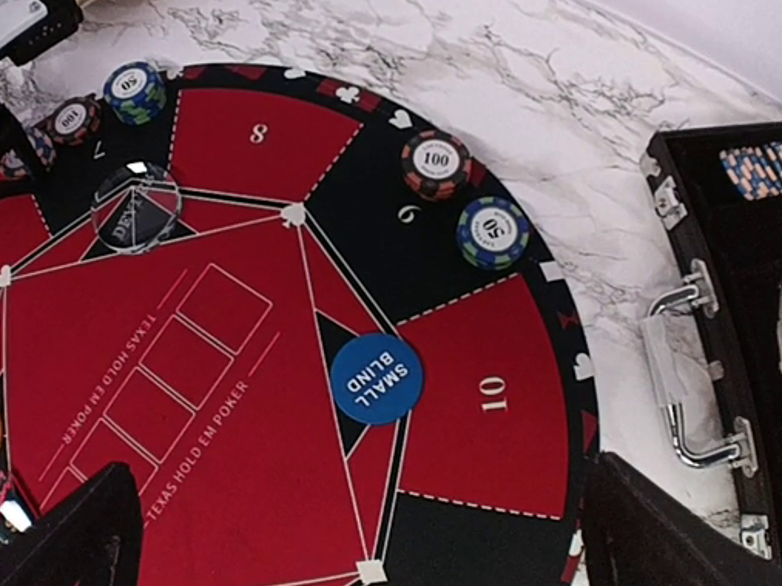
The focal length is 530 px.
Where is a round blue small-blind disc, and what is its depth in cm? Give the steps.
Location: (378, 377)
Endpoints: (330, 380), (423, 380)
Span in pixels = 423 - 330 = 93 px
Real span ≈ 4.8 cm
Distance from the camera = focal length × real span / span in pixels = 530 × 4.8 / 93 = 27.4 cm
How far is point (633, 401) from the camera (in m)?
0.261
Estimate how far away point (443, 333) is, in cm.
28.1
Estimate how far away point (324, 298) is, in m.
0.291
